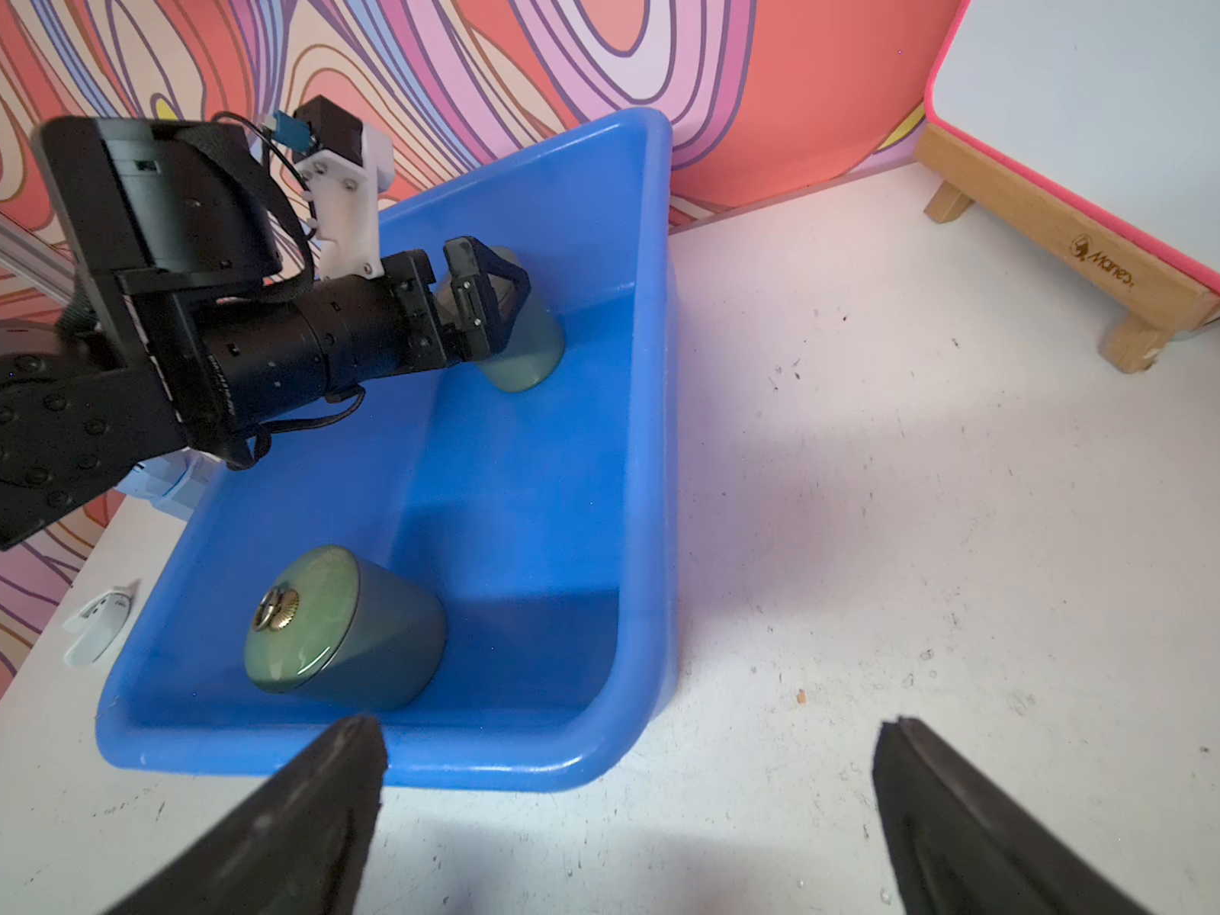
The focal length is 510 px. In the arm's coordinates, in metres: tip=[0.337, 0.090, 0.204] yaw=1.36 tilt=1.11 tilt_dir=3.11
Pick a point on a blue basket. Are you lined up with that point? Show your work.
Blue basket: at (512, 497)
Where the gripper would land if lowered vertically: (778, 809)
Error right in the picture ≈ -0.175 m
Error up in the picture ≈ 0.194 m
Picture right, in the arm's axes = (cos(yaw), sin(yaw)) = (cos(1.36), sin(1.36)) = (0.209, 0.978)
Picture up, in the arm's axes = (-sin(yaw), cos(yaw)) = (-0.978, 0.209)
Move = error right · picture right + error up · picture up = -0.175 · (0.209, 0.978) + 0.194 · (-0.978, 0.209) = (-0.226, -0.131) m
Target = tip + move = (0.337, 0.090) + (-0.226, -0.131) = (0.111, -0.041) m
Distance to move = √((-0.226)² + (-0.131)²) = 0.261 m
Lined up (within 0.02 m)? 0.261 ≥ 0.02, so no
